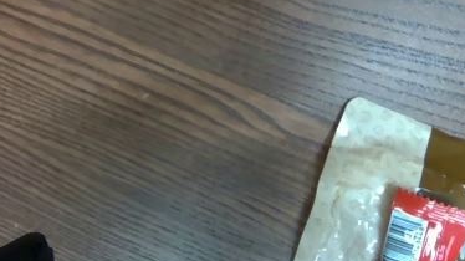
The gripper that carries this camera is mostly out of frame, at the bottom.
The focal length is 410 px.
Along the gripper's pointing direction, the brown snack pouch at (392, 154) lies ahead of the fingertips by 9.4cm.
The red wrapper at (428, 224) sits 17.2cm from the camera.
For alignment with the brown snack pouch at (392, 154), the direction of travel is right.
Aligning the TCP with the red wrapper at (428, 224) requires a shift to the right.
